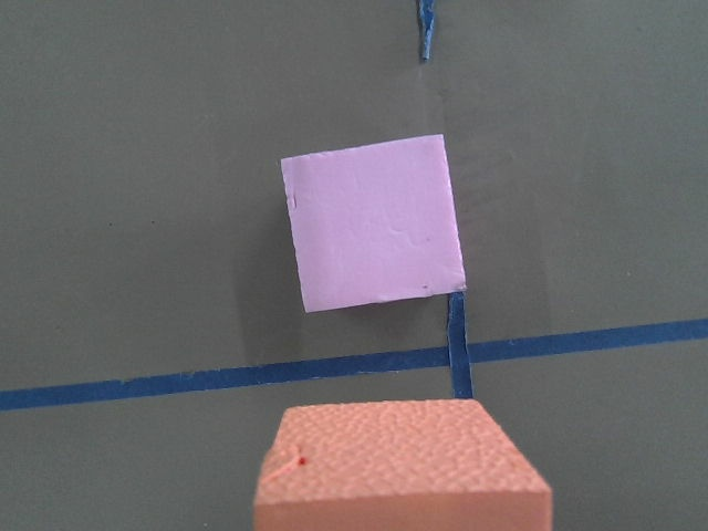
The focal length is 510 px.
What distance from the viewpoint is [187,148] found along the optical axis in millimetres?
255

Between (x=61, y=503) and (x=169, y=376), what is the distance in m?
0.086

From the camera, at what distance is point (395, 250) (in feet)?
0.640

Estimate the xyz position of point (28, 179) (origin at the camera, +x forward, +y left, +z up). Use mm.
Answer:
(256, 163, 44)

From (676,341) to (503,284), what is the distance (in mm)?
90

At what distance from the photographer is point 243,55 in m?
0.254

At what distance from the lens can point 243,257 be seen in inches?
10.05

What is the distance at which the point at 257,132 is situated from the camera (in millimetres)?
255

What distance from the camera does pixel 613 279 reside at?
0.254m

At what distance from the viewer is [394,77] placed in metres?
0.254

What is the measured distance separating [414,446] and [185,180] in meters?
0.199

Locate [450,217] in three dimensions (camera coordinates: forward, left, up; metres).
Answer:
(0.194, -0.037, 0.019)

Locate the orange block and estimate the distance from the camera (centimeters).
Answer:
[403, 470], 9.1 centimeters

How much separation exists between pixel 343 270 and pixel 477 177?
0.323 feet

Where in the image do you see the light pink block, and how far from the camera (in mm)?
[376,221], 195 mm

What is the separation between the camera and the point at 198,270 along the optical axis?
0.256 meters
